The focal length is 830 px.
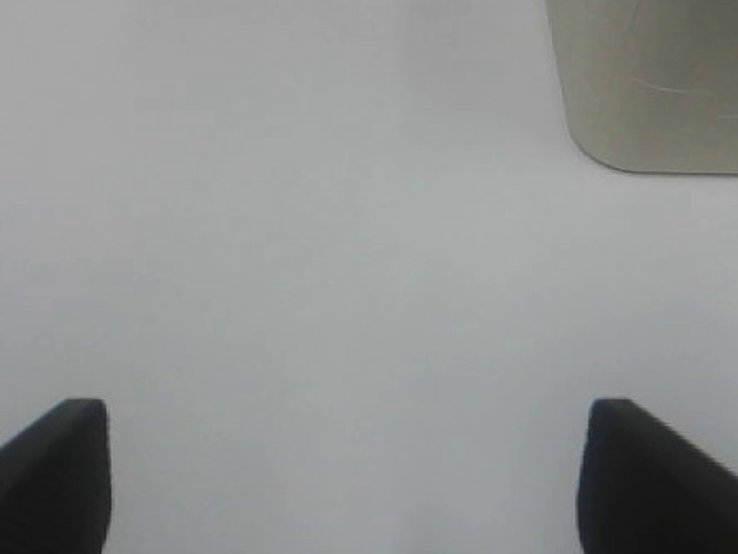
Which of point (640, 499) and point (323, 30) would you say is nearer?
point (640, 499)

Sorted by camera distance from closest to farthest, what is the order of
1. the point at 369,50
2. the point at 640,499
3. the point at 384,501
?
the point at 640,499 < the point at 384,501 < the point at 369,50

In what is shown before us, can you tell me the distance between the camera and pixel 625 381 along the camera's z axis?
14.44 inches

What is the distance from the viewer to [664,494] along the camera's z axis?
0.10 m

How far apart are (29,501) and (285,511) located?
9.79 inches

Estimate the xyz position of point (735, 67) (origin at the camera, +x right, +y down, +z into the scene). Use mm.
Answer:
(155, -89, 356)

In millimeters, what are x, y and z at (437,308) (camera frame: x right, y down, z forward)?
(31, 14, 380)

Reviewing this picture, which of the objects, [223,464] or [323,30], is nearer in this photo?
[223,464]

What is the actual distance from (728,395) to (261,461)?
201 mm

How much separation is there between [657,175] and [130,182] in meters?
0.26

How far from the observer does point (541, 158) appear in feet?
1.40

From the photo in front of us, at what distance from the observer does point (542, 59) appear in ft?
1.52

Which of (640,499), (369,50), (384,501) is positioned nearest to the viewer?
(640,499)

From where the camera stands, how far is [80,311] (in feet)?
1.21

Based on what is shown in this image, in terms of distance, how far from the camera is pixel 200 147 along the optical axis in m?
0.42

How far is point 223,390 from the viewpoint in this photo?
0.35 metres

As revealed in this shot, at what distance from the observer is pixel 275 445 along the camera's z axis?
0.34 meters

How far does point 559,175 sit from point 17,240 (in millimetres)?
265

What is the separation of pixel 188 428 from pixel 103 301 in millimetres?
73

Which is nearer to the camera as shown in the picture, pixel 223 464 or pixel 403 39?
pixel 223 464

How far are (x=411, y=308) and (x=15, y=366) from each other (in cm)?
17.3

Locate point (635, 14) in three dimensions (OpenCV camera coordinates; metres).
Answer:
(0.111, -0.110, 0.348)

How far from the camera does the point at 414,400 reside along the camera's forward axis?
0.36m
